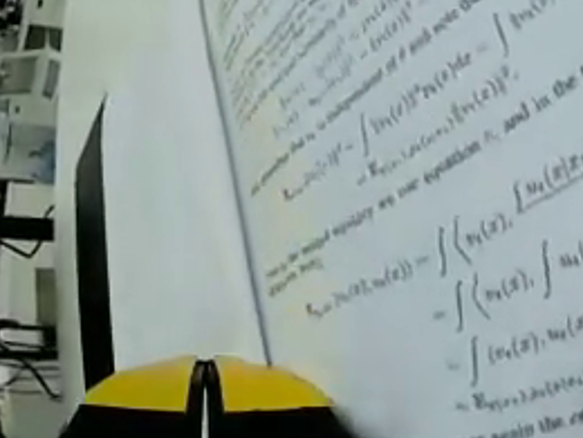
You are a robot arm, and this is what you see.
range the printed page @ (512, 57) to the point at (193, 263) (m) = 0.126
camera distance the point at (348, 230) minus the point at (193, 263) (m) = -0.066
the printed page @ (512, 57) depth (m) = 0.066
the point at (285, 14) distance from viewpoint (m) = 0.118
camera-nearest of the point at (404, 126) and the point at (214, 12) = point at (404, 126)
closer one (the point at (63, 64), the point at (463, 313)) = point at (463, 313)
